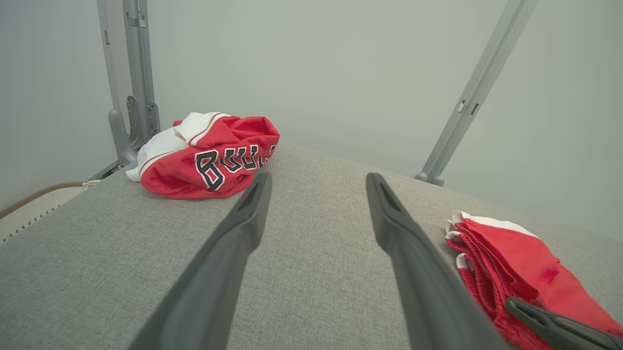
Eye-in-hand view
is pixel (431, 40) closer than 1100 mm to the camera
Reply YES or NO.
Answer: YES
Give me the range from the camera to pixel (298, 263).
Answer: 24.6 cm
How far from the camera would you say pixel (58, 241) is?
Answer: 20.5 cm
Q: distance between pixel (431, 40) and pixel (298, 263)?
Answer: 62.5 cm
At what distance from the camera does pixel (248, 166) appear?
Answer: 31.6 cm
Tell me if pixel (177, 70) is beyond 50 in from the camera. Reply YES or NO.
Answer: NO
